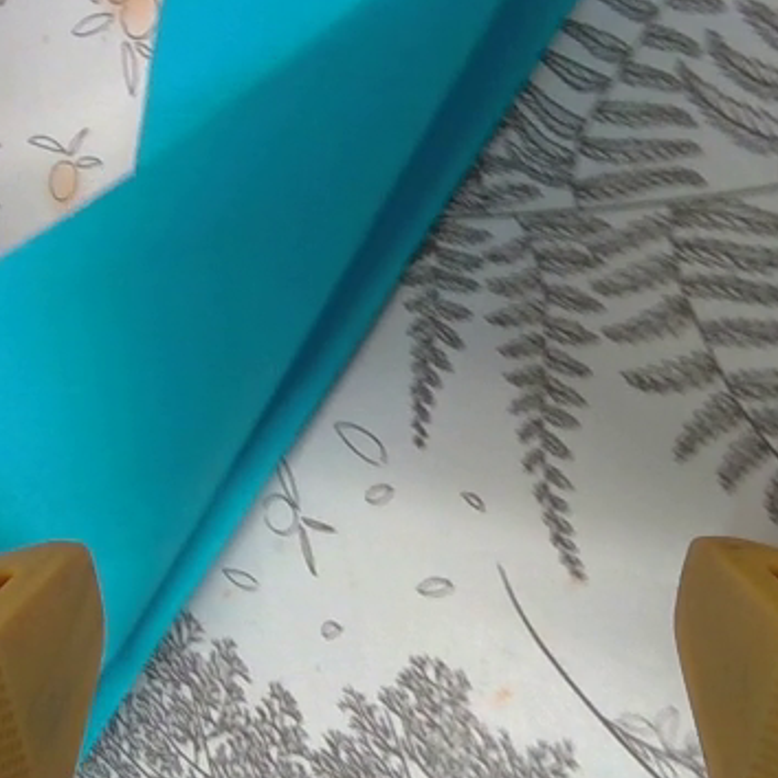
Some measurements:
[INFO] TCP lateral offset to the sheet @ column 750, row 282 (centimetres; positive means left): -4
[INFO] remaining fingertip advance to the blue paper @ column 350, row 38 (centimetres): 4
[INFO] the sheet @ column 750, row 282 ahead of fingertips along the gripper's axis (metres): 0.02
